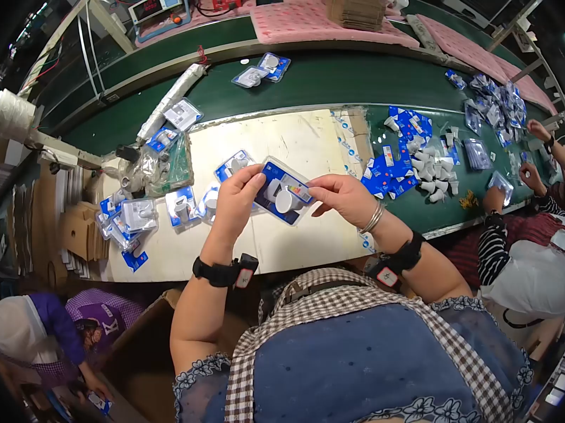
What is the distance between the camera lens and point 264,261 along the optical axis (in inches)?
19.95

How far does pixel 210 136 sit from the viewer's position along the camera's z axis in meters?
0.532

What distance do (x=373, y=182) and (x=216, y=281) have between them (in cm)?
43.3

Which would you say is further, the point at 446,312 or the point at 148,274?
the point at 148,274

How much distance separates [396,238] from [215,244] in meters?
0.265

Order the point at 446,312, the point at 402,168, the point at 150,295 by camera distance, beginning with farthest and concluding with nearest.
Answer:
the point at 150,295, the point at 402,168, the point at 446,312

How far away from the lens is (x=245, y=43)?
0.489 metres

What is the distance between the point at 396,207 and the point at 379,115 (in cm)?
27.1

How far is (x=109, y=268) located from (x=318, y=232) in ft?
2.134

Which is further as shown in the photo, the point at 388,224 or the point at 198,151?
the point at 198,151

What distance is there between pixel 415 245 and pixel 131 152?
65.0 cm

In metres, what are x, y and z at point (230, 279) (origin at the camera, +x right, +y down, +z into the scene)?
(-0.082, 0.108, 0.323)

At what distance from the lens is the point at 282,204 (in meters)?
0.338

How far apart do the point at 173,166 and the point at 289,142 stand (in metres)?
0.310

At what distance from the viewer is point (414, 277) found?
282 mm

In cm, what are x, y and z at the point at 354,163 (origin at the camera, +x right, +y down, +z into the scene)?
(18.5, -12.3, 53.0)

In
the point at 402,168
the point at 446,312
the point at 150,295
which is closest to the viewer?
the point at 446,312

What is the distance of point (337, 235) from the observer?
1.686ft

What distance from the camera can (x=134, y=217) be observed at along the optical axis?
47.2 centimetres

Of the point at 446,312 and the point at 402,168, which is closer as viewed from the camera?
the point at 446,312

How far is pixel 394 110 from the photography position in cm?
53.8

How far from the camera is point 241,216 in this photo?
1.030ft

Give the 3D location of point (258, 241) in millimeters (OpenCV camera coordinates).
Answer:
(-58, 72, 511)
